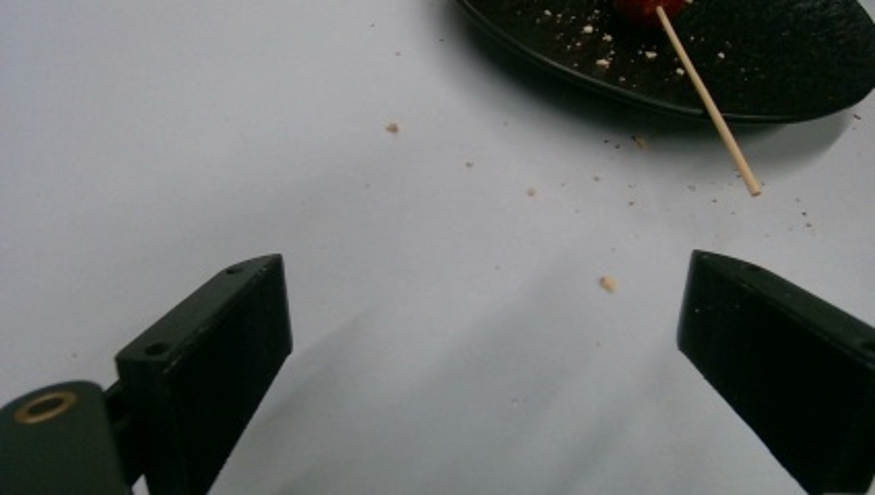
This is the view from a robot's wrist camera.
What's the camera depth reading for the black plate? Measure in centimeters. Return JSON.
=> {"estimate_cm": 20.1}
